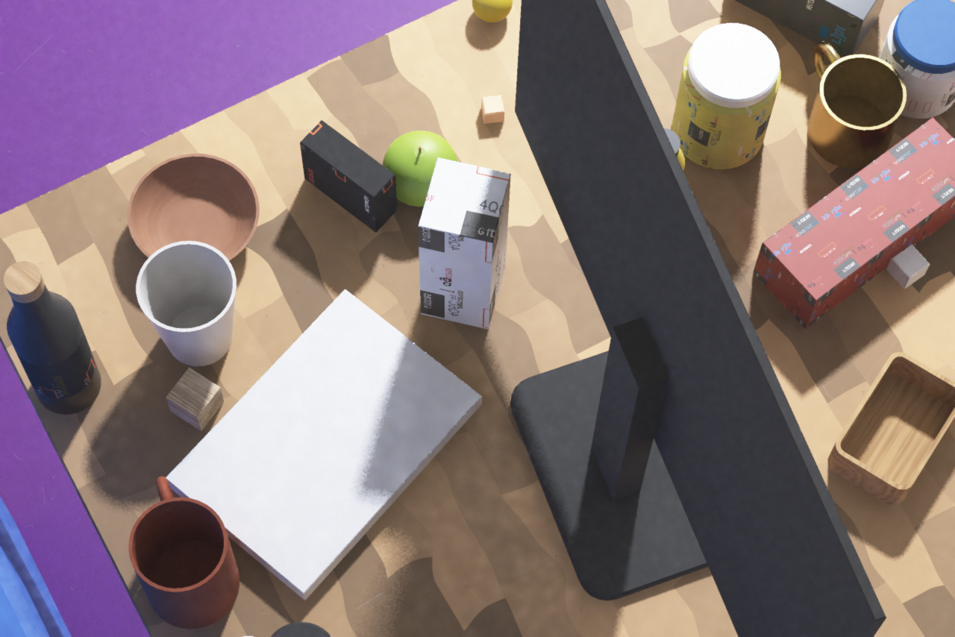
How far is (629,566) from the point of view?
1.879m

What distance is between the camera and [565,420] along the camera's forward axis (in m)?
1.933

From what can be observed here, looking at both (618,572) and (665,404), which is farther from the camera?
(618,572)

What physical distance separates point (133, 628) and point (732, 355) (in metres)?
1.355

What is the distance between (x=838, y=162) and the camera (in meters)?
2.047

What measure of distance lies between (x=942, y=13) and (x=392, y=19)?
1.128 metres

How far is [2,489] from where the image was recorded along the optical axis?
2.697 m

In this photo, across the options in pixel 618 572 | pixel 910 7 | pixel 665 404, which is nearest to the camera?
pixel 665 404

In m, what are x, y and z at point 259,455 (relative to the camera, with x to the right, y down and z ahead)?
(-0.194, 0.122, 1.903)

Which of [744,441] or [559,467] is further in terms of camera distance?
[559,467]

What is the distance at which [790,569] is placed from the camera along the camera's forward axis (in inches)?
58.90

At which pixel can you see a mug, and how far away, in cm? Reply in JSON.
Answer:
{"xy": [183, 559], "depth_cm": 188.2}

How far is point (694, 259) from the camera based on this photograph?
58.26 inches

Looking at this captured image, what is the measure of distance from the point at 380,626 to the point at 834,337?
0.498 m

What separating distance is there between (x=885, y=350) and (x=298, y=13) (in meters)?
1.271

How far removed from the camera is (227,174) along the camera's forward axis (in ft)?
6.608

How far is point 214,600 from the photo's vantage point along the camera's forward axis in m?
1.813

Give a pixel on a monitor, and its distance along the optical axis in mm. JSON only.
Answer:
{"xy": [665, 368], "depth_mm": 1666}

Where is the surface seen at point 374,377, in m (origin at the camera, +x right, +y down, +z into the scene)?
(-0.093, 0.053, 1.935)
